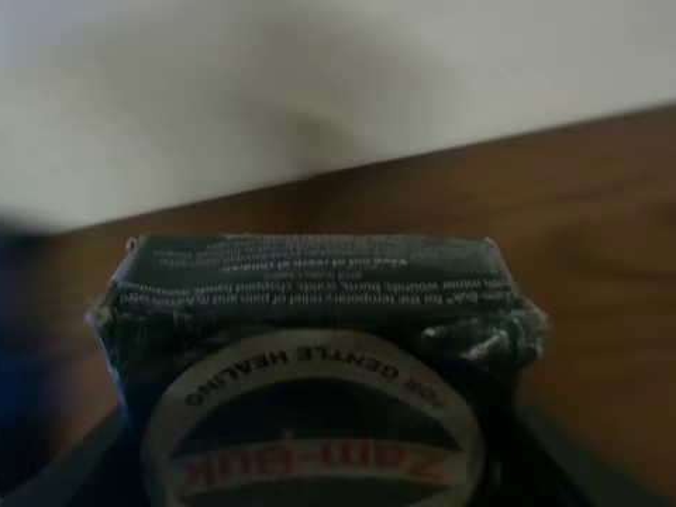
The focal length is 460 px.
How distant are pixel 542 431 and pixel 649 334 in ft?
0.782

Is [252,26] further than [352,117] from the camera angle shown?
No

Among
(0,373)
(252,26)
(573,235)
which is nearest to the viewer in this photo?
(252,26)

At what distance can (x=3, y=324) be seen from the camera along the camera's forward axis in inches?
9.09

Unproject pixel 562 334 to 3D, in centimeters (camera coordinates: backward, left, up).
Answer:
(-25.3, -12.0, -4.3)

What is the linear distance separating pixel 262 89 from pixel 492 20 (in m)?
0.109

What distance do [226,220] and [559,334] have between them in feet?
0.639

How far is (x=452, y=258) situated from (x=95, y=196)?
22.3cm

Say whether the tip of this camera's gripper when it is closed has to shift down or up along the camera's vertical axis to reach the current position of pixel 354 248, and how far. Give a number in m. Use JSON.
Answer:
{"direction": "up", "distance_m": 0.035}

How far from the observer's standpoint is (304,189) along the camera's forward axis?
27.7 cm

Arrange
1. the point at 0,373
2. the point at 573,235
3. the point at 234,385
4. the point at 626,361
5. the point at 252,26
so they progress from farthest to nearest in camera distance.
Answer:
1. the point at 573,235
2. the point at 626,361
3. the point at 0,373
4. the point at 252,26
5. the point at 234,385

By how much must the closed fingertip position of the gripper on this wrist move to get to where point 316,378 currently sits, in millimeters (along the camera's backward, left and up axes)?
(35, -4, 18)

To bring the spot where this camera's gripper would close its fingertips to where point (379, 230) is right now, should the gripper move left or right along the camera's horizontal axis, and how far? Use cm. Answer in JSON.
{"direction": "right", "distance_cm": 3.1}

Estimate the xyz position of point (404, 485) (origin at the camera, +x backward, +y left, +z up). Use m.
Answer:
(-0.063, -0.009, -0.031)

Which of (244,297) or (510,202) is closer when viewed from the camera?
(244,297)

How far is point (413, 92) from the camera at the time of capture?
23.9 centimetres

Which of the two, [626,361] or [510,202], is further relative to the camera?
[510,202]

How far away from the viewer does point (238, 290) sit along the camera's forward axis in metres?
0.063

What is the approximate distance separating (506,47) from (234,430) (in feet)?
0.771

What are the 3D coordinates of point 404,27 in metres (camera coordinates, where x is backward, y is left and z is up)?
(-0.199, -0.029, 0.098)

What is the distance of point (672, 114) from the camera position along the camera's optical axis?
1.043ft

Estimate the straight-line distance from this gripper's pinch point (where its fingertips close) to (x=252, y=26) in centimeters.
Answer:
14.7

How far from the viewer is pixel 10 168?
0.648 feet

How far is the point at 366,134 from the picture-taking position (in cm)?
26.0

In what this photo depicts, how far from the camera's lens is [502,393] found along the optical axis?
0.064 m

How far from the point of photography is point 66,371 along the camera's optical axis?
225 millimetres

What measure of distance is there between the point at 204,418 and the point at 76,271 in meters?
0.227
